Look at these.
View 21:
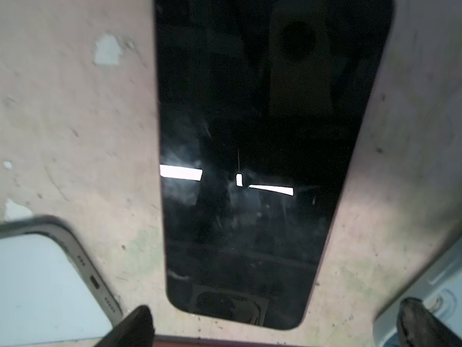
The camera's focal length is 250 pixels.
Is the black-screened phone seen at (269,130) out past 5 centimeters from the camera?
Yep
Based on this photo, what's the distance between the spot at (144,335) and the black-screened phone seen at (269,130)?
Roughly 8.3 centimeters
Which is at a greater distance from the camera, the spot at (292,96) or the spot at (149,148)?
The spot at (149,148)
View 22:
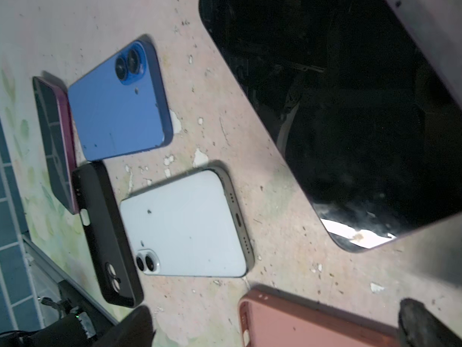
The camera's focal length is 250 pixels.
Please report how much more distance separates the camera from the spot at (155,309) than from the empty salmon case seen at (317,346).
Roughly 14.0 centimeters
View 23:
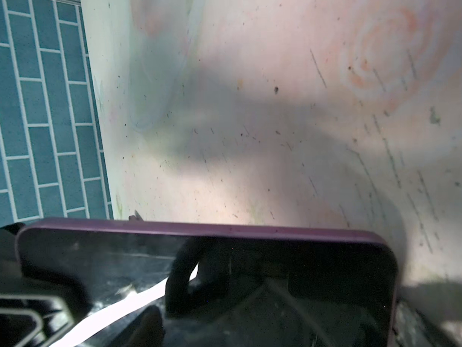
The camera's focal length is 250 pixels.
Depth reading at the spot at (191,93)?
Roughly 21.2 centimeters
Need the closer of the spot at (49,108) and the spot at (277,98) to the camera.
The spot at (277,98)
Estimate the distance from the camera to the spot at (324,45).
Roughly 9.9 centimeters
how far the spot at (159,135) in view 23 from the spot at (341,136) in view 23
Roughly 23.2 centimeters
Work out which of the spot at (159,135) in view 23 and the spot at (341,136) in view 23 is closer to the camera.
The spot at (341,136) in view 23
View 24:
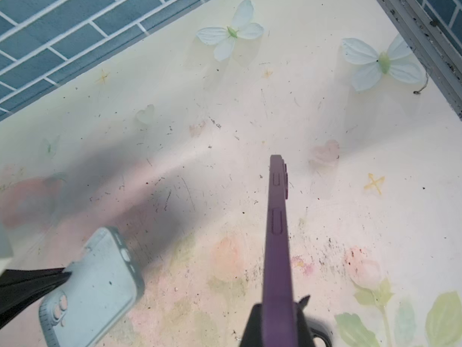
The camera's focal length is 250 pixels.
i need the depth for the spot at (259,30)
Roughly 40.3 centimeters
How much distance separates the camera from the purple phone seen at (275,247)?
Roughly 8.2 centimeters
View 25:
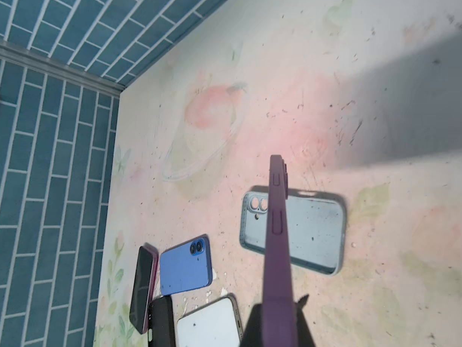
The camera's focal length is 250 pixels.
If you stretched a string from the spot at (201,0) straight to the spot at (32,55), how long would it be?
Roughly 50.3 centimeters
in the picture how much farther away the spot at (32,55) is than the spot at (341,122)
Roughly 49.1 centimeters
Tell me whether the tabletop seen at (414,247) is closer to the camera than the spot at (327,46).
Yep
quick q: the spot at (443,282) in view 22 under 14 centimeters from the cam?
Yep
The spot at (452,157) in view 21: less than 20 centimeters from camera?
Yep
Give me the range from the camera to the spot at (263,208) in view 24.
Roughly 32.2 centimeters
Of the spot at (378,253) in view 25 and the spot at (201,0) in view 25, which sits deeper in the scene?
The spot at (201,0) in view 25
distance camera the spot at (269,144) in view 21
Roughly 9.8 centimeters
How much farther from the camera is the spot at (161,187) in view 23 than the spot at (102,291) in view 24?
6.3 centimeters
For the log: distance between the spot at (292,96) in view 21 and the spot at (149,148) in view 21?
Roughly 6.2 centimeters
